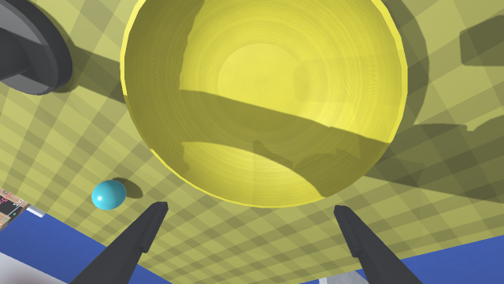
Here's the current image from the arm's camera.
Reaching the bowl @ (x=264, y=93) means the fingers travel 1.1 centimetres right, 1.5 centimetres up and 13.4 centimetres forward.
The gap between the jaw tips and the ball @ (x=109, y=195) is about 27.4 centimetres.
Looking through the camera, the surface at (x=477, y=184) is about 23.6 centimetres away.
For a straight-on approach to the surface at (x=335, y=18), shift the end effector 5.5 centimetres right and 7.3 centimetres up.
